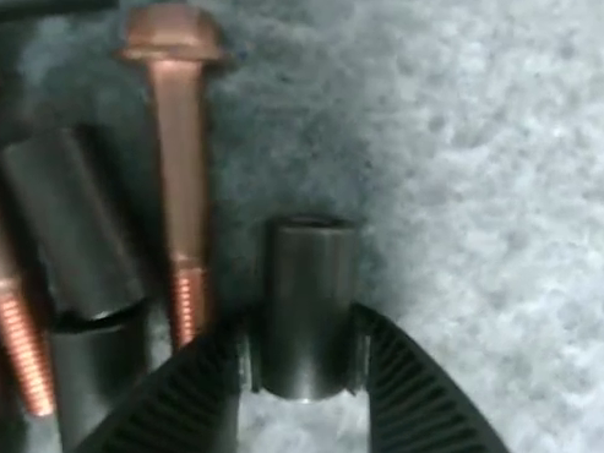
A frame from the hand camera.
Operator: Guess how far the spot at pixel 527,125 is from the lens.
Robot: About 11.3 cm.
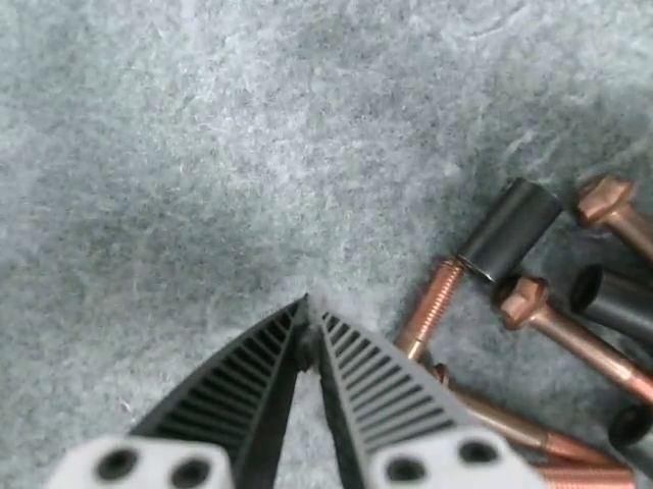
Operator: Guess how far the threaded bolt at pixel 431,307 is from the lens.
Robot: About 15.4 cm.
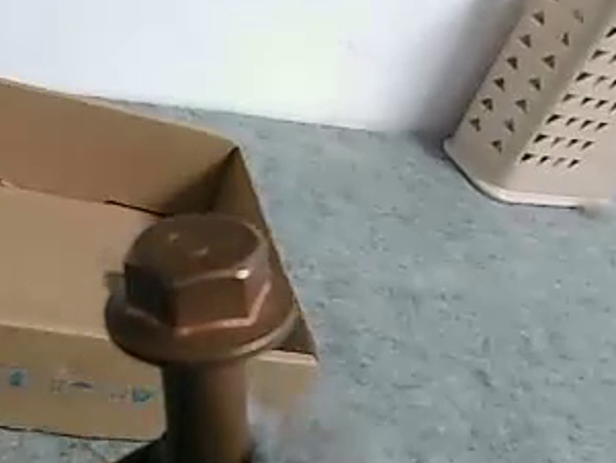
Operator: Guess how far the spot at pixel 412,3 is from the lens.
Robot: About 58.9 cm.
